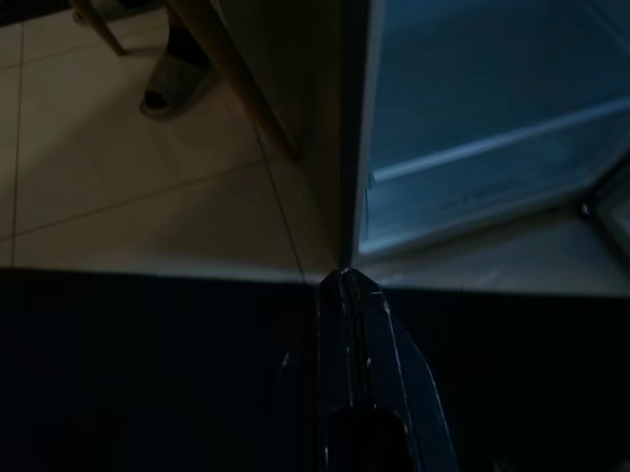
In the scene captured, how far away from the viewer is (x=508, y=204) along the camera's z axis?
28.08 inches

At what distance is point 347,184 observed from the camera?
0.480 m

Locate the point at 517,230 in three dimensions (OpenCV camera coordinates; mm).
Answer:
(396, -14, 782)

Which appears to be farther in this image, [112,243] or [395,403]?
[112,243]

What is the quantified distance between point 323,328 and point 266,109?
27.87 inches

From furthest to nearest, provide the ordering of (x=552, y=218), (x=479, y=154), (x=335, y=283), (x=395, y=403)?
(x=552, y=218) > (x=479, y=154) > (x=335, y=283) > (x=395, y=403)

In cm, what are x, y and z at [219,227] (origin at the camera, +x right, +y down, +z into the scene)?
(-20.2, -2.1, 83.7)

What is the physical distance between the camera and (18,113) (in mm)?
1005

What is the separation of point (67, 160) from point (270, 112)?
53.7 centimetres

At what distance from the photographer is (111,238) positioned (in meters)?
0.847

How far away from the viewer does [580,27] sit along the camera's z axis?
0.616 metres

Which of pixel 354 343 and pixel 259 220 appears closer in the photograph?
pixel 354 343

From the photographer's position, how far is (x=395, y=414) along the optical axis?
6.3 centimetres

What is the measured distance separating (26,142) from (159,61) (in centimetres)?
38.1

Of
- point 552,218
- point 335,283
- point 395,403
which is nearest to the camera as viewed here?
point 395,403

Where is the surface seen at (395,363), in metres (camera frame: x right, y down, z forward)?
(0.013, 0.021, 0.067)

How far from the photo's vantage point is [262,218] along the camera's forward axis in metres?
0.838

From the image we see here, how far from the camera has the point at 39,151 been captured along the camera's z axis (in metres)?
0.950

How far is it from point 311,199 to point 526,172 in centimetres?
40.3

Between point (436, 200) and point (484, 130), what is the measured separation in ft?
0.508

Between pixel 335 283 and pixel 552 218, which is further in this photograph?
pixel 552 218

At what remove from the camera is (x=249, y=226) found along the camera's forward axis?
83.2 centimetres

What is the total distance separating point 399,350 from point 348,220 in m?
0.499
